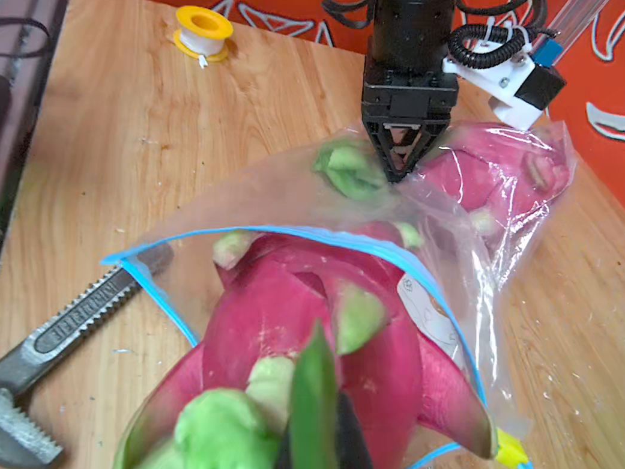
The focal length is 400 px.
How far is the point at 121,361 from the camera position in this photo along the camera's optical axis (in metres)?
0.228

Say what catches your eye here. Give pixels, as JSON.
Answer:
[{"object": "zip-top bag", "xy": [259, 199]}]

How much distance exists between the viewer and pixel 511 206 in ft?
0.990

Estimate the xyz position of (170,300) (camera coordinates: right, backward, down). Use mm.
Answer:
(-86, -252, 36)

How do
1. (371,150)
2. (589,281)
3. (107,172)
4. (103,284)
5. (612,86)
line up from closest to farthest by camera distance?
(103,284)
(107,172)
(371,150)
(589,281)
(612,86)

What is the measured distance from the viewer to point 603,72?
0.613 meters

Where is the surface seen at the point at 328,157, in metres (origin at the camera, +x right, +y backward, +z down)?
(0.014, -0.352, -0.065)

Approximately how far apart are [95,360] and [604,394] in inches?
15.16

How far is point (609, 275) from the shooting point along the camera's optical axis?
45.7 centimetres

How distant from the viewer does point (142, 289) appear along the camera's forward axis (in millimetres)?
252

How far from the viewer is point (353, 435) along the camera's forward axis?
8.4 centimetres

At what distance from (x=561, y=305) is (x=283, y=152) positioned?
300 millimetres

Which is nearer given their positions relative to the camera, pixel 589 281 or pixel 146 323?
pixel 146 323

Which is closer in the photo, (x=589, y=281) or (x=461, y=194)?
(x=461, y=194)

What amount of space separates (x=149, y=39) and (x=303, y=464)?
42.0 cm

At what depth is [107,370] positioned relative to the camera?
0.731ft

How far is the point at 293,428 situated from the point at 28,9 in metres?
0.437

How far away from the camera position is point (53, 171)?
0.903 feet
